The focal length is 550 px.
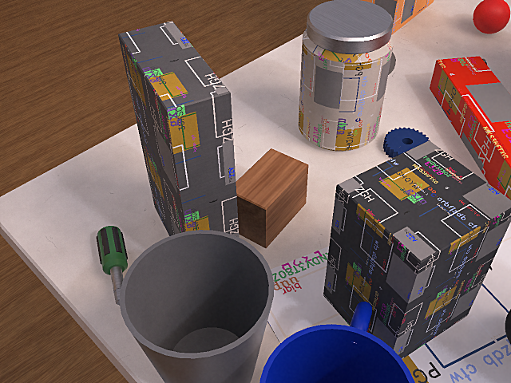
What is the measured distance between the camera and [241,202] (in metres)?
0.428

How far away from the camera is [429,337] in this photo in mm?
379

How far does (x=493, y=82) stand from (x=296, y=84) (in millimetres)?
203

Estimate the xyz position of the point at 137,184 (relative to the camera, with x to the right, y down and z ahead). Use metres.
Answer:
(-0.108, -0.006, 0.504)

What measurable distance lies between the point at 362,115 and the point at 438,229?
21.5 centimetres

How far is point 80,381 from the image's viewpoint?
1.323 meters

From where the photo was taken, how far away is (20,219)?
476mm

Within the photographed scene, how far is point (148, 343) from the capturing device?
0.287 metres

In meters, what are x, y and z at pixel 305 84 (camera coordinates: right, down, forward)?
(0.046, -0.097, 0.501)

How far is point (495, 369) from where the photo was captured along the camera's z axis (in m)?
0.369

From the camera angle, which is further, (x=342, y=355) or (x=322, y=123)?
(x=322, y=123)

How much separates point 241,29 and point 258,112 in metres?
2.068

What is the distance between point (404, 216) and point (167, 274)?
151 mm

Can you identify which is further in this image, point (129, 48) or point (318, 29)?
point (318, 29)

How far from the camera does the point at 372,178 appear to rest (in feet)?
1.095

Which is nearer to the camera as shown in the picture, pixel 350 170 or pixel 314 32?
pixel 314 32

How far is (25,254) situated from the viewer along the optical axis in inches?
17.71
